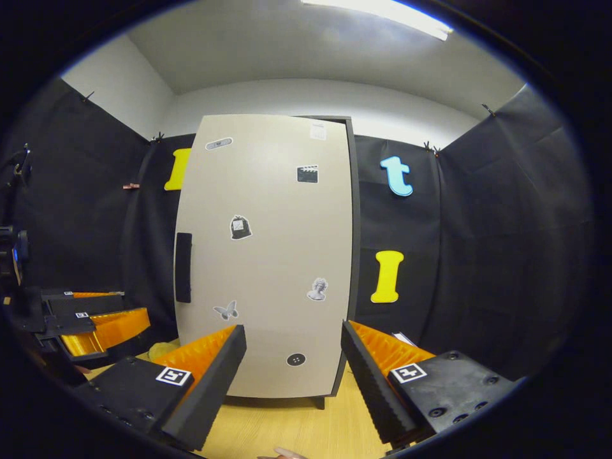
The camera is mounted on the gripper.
Need the camera-distance difference: the point at 138,136 minus the point at 442,338. No need to be exact.
=> The depth offset of the point at 138,136 relative to the point at 442,338 is 209 millimeters.
closer one? the point at 373,115 / the point at 175,206
=> When the point at 373,115 and the point at 175,206 are compared by distance to the camera, the closer is the point at 175,206.
Say the depth of the point at 361,322. No need to be exact.
=> The camera sees the point at 361,322 at a depth of 1048 millimeters.
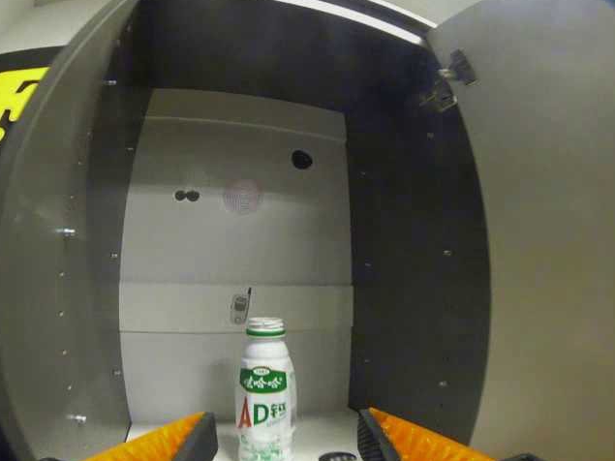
Need the camera-distance difference: the point at 284,165 minus the point at 123,154. No need to be exact.
=> The depth offset of the point at 284,165 relative to the point at 123,154 is 158 millimeters.
closer one? the point at 334,281 / the point at 144,52
=> When the point at 334,281 and the point at 144,52 are compared by distance to the camera, the closer is the point at 144,52.
Say the depth of the point at 445,122. No need to be exact.
=> The camera sees the point at 445,122 at a depth of 315 millimeters.
